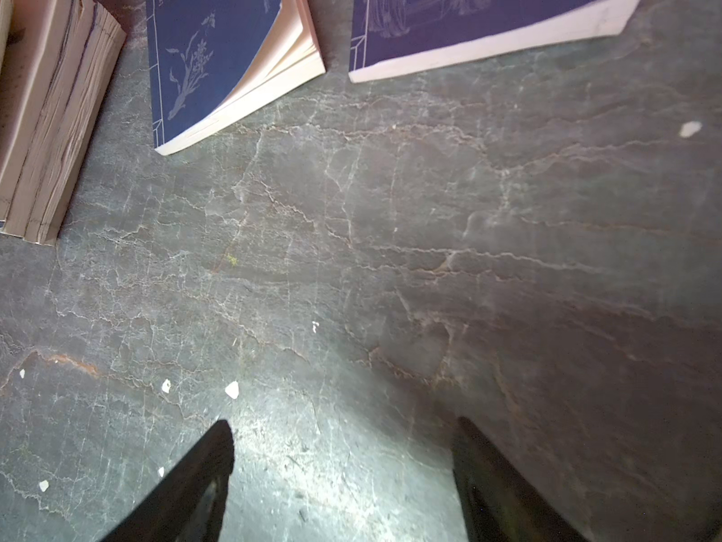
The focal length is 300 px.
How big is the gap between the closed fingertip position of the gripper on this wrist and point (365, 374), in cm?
5.8

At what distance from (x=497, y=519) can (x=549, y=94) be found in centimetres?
16.8

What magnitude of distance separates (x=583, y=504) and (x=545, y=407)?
3.3 centimetres

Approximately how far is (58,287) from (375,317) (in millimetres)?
254

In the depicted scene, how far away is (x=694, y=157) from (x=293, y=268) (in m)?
0.18

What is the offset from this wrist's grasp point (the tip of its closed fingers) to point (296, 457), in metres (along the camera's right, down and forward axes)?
(-0.027, 0.039, 0.058)

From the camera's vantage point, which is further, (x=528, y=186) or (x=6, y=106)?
(x=6, y=106)

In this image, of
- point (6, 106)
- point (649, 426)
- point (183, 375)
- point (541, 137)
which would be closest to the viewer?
point (649, 426)

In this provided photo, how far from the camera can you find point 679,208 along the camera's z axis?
0.437 feet

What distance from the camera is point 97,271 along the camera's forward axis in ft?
0.70

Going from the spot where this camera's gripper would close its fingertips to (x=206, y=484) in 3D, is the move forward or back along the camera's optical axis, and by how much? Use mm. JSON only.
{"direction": "back", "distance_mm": 18}

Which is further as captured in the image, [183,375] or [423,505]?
[183,375]

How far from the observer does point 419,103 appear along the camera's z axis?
0.563 feet

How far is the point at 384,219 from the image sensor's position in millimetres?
164

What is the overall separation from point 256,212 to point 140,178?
4.42 inches

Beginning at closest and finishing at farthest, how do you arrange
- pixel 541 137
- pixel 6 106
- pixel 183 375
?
pixel 541 137
pixel 183 375
pixel 6 106

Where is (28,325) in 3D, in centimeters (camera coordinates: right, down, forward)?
(-26.7, 4.1, 22.4)

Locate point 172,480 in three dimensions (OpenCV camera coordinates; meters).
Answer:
(-0.044, 0.045, 0.068)

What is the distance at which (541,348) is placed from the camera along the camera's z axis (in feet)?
0.45

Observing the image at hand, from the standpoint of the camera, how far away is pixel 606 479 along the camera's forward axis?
0.406 feet

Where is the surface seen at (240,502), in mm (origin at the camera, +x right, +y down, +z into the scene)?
(-64, 113, 157)

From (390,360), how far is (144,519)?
0.11 metres

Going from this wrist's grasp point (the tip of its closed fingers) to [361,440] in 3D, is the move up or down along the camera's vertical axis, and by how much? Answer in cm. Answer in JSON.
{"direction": "down", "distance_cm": 2.6}

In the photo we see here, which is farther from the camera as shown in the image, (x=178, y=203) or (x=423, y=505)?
(x=178, y=203)

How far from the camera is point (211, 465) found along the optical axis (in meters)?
0.08

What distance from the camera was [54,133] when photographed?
21.5 centimetres

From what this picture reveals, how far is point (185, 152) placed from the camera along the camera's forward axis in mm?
213
